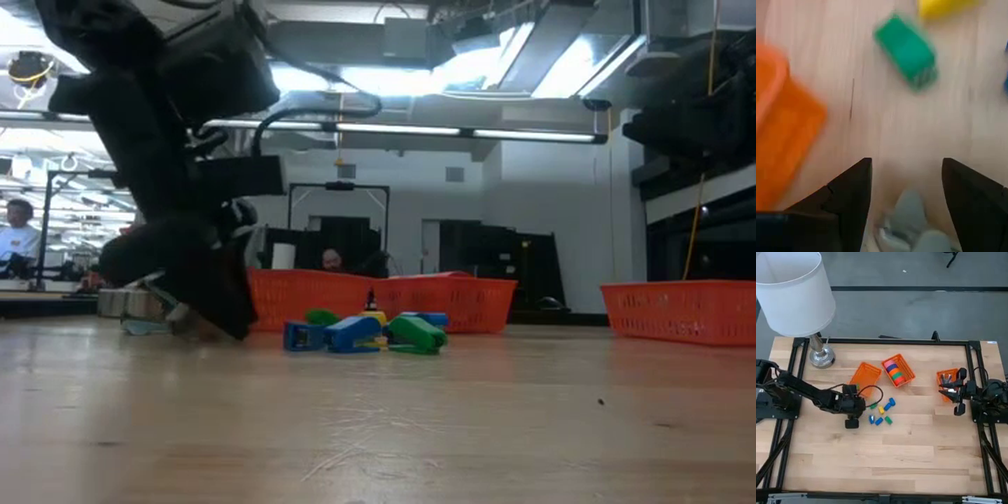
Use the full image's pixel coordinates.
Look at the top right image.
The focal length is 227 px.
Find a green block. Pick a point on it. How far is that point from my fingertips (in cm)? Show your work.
Where the fingertips would meet: at (906, 168), depth ≈ 11.0 cm
Green block: at (906, 52), depth ≈ 11.4 cm
Forward = object depth − fingertip depth = 11.4 − 11.0 = 0.4 cm
Right of the fingertips ≈ 0.0 cm
Down from the fingertips ≈ -5.7 cm
Distance = √(forward² + right² + down²) = √(0.4² + 0.0² + (-5.7)²) = 5.7 cm
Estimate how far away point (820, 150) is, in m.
0.136
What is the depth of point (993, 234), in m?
0.064
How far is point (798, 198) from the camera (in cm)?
13.5
